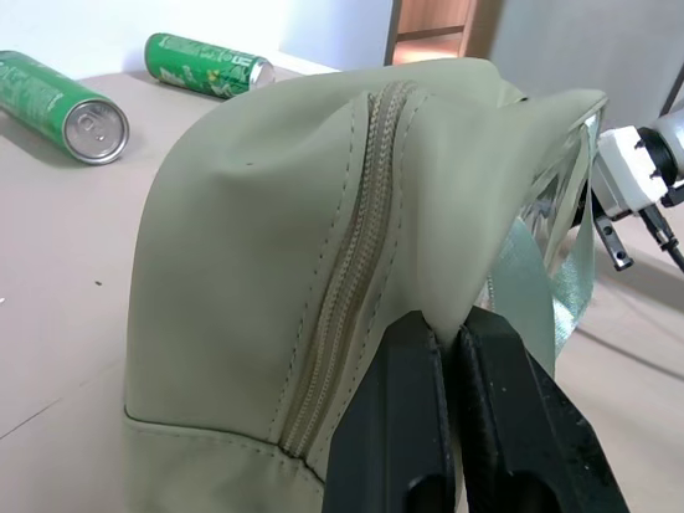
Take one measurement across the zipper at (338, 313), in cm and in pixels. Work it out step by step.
True span ≈ 8.8 cm
Edge pixels: (302, 456), (399, 82)
Apparent span = √((399 − 302)² + (456 − 82)²) = 386 px
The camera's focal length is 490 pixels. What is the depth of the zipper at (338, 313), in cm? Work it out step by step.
Depth = focal length × true span ÷ apparent span = 490 × 8.8 ÷ 386 = 11.2 cm
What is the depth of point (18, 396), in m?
0.212
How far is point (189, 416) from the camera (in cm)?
13.0
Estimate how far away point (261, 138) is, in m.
0.118
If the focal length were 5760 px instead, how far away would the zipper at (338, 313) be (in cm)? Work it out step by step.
Depth = focal length × true span ÷ apparent span = 5760 × 8.8 ÷ 386 = 131.3 cm
